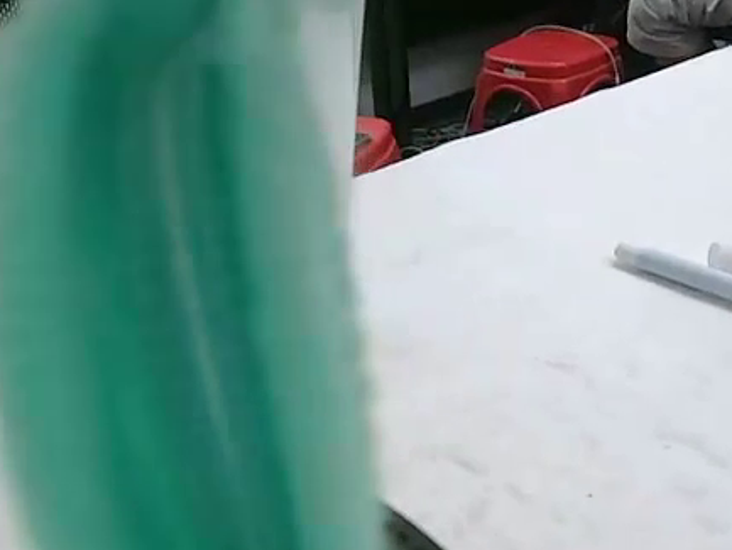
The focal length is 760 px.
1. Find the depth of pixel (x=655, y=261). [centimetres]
~41.1cm
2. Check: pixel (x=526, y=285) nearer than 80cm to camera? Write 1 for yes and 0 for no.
1
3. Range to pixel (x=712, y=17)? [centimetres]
~156.1cm
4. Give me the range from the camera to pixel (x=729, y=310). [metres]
~0.381m
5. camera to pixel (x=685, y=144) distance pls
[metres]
~0.550m
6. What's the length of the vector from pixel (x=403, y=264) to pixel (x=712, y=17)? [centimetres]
~137.5cm
